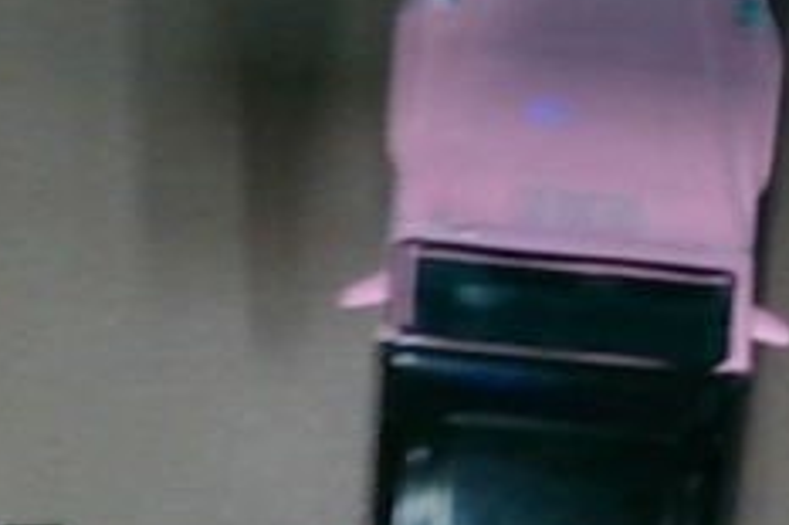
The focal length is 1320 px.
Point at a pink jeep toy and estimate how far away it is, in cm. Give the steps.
Pixel: (590, 62)
Endpoints: (380, 404), (739, 404)
Size in the image = 739 − 380 = 359 px
Actual size ≈ 4.5 cm
Depth = focal length × actual size ÷ size in the image = 1320 × 4.5 ÷ 359 = 16.5 cm
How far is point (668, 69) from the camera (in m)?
0.166
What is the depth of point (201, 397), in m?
0.196
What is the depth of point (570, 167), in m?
0.164
